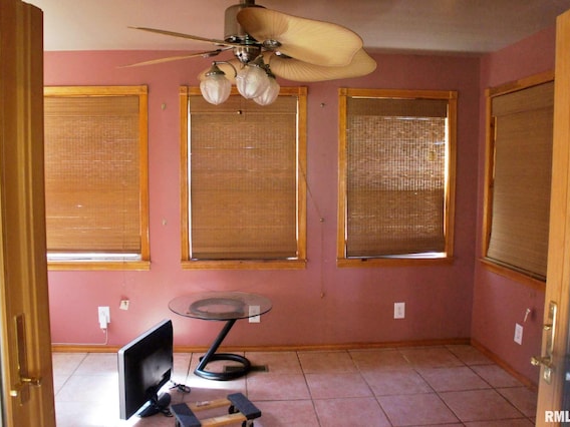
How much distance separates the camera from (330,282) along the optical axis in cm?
349

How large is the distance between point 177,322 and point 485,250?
2.50 meters

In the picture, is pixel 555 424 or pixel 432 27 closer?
pixel 555 424

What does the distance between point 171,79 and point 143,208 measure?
3.32 feet

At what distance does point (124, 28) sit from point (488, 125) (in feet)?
8.90

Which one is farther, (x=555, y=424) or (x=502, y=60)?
(x=502, y=60)

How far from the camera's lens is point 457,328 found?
3.65m

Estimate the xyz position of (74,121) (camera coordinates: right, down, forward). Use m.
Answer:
(-1.59, -0.69, 3.23)

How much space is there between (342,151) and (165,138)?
4.50 feet

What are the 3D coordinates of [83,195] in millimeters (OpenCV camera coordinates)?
(-1540, -135, 3275)

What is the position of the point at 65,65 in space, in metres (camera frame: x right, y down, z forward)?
(-1.66, -1.12, 3.23)

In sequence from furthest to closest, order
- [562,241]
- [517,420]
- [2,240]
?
1. [517,420]
2. [562,241]
3. [2,240]

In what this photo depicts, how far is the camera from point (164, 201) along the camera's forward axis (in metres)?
3.33

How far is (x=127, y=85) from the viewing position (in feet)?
10.7

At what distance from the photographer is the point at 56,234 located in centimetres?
331

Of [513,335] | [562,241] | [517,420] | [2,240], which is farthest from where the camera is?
[513,335]

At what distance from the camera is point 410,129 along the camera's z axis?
3.46 meters

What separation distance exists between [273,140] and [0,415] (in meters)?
2.59

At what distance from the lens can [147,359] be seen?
8.30 feet

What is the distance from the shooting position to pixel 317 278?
3.48 metres

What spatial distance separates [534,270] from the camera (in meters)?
2.90

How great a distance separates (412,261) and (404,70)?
151 centimetres

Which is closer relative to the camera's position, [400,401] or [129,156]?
[400,401]
